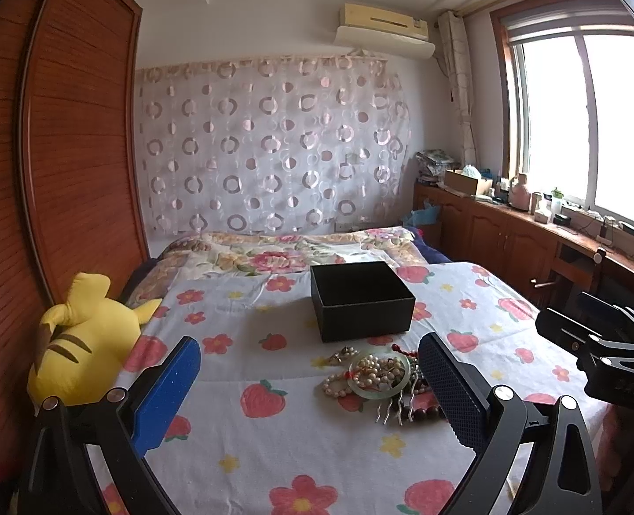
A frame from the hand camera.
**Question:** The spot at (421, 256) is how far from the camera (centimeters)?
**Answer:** Around 127.6 centimeters

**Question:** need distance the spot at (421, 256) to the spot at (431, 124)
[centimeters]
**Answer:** Around 157.6 centimeters

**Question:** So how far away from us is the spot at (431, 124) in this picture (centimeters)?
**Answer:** Around 212.1 centimeters

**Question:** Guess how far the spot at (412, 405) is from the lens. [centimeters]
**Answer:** Around 24.2 centimeters

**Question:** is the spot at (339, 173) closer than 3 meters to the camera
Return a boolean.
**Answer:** True

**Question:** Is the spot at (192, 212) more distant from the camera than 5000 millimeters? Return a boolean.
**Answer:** False

